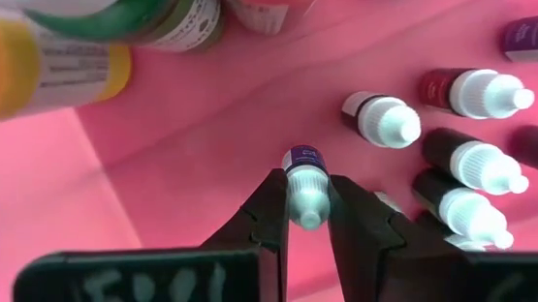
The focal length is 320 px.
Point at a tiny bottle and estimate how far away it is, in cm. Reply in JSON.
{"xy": [479, 94], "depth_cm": 10.5}
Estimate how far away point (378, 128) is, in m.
0.10
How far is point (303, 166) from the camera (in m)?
0.11
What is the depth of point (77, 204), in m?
0.14
